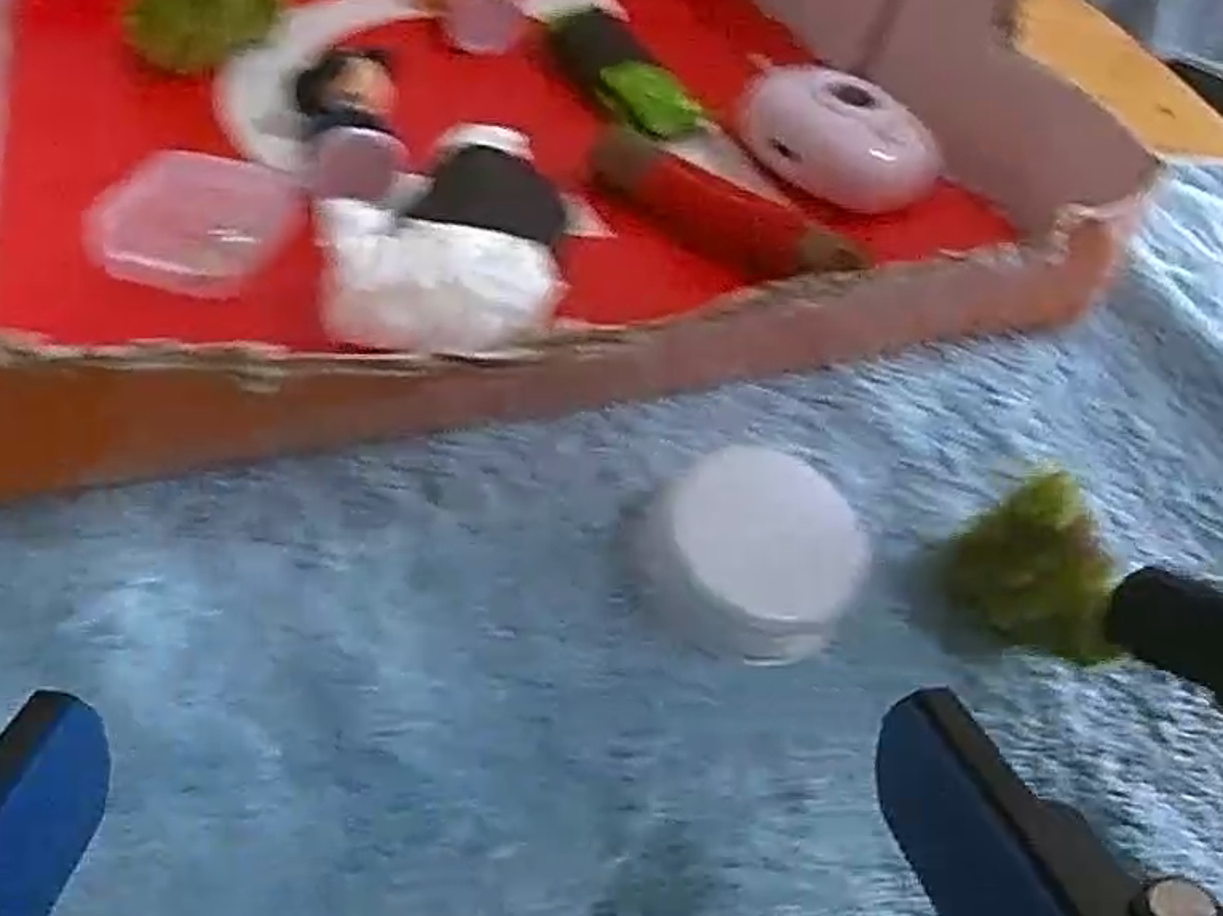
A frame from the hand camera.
Prompt: I need the red-green stick seen at 714,197 at the orange cardboard box seen at 203,420. Do I move it left or right in the picture?
(1) right (2) left
Response: 2

Prompt: In comparison to the green plush ball seen at 195,5, how is the orange cardboard box seen at 203,420 placed relative to the camera: closer or farther?
(1) farther (2) closer
Response: 2

Prompt: If the red-green stick seen at 714,197 stays put, which way does the green plush ball seen at 195,5 go to reach it, right or left?
(1) right (2) left
Response: 1

Prompt: Work out the camera-relative left/right, up/down and forward/back move that takes the green plush ball seen at 195,5 to the spot where the pink round case seen at 842,141 is.
(1) right by 16.8 cm, up by 3.6 cm and forward by 0.4 cm (2) left by 16.8 cm, down by 3.6 cm and forward by 0.4 cm (3) right by 16.8 cm, down by 3.6 cm and forward by 0.4 cm (4) left by 16.8 cm, up by 3.6 cm and forward by 0.4 cm
Response: 3

Prompt: Is the white round lidded jar seen at 754,556 on the right-hand or left-hand side of the green plush ball seen at 195,5 in this picture?
(1) left (2) right
Response: 2

Prompt: In the image, to move the orange cardboard box seen at 203,420 to the pink round case seen at 842,141, is the direction down or up?
(1) up (2) down
Response: 1

Prompt: Check this for me: is the white round lidded jar seen at 754,556 narrower than 2.4 cm?
(1) Yes (2) No
Response: 2

